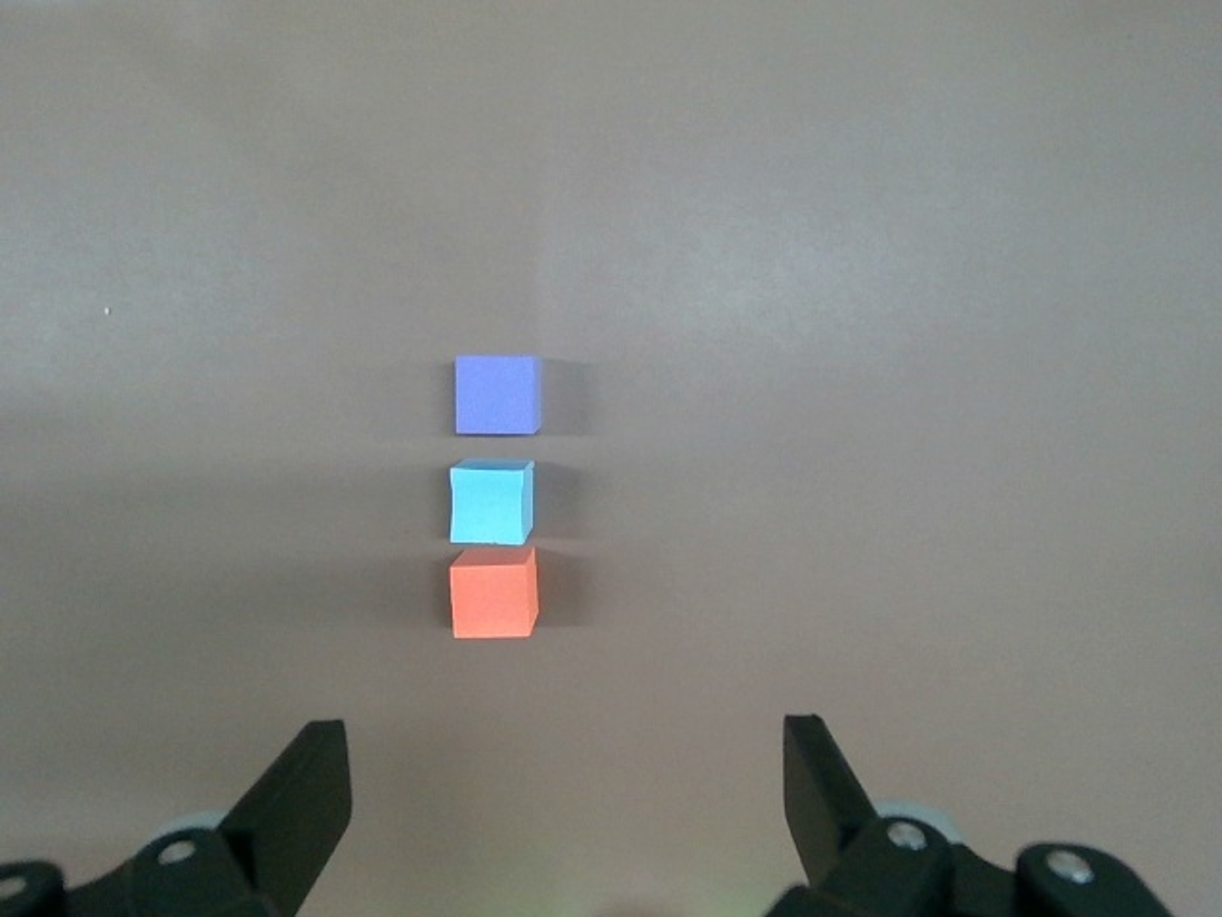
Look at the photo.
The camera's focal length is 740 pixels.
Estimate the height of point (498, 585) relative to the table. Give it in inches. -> about 2.4 inches
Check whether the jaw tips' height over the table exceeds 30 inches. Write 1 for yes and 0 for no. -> 0
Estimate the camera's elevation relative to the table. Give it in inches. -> about 24.8 inches
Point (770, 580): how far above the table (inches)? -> about 0.0 inches
